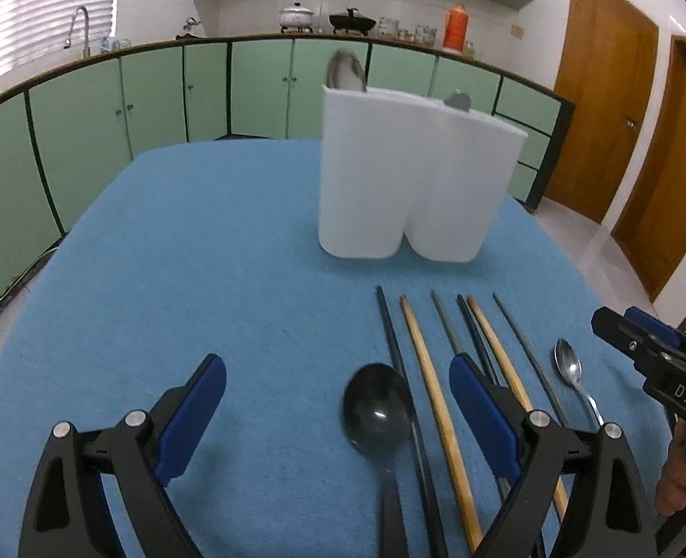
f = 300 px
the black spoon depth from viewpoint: 5 inches
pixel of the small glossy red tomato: Not found
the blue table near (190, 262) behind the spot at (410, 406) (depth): 3 inches
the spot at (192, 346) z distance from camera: 6 inches
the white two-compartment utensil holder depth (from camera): 7 inches
